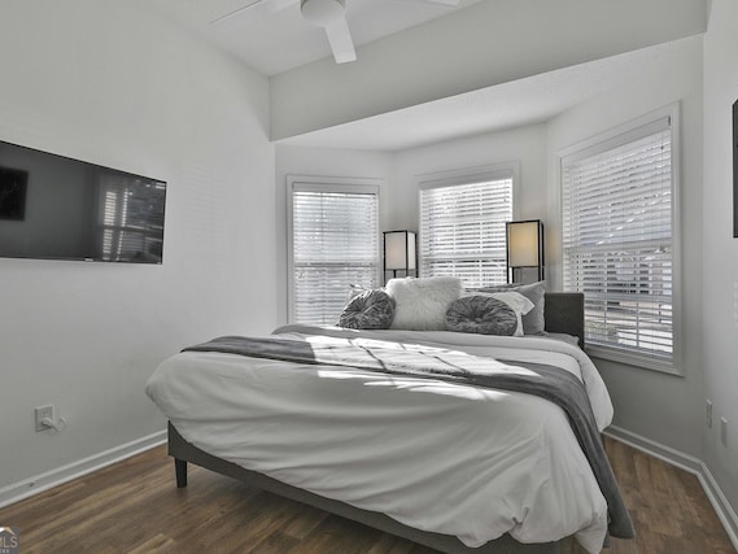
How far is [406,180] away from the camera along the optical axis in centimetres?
463

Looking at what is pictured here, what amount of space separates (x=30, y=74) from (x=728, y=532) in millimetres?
4173

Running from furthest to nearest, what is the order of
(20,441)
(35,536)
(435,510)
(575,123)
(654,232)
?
(575,123), (654,232), (20,441), (35,536), (435,510)

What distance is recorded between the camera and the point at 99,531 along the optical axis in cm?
193

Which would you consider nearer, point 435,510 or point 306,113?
point 435,510

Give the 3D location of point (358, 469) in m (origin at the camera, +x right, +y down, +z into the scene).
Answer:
(-0.04, 0.76, 1.68)

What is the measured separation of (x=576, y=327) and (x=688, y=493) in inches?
48.1

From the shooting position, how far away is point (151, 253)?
291cm

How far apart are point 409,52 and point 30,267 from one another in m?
3.06

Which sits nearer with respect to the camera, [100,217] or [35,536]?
[35,536]

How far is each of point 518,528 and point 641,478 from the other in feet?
5.31

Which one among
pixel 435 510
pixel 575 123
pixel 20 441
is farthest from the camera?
pixel 575 123

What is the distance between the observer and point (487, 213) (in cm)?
422

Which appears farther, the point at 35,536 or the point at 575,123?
the point at 575,123

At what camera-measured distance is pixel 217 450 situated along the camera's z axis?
2.03 m

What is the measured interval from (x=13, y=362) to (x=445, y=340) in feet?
8.00

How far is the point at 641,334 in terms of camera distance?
9.89 ft

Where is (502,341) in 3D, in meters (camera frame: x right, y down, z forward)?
(0.78, 0.38, 2.55)

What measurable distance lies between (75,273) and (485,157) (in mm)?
3547

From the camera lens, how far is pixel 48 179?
2244 mm

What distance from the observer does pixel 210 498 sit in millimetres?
2211

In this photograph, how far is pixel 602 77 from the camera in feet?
9.92

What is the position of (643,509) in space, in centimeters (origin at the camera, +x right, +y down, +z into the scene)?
(136, 115, 217)
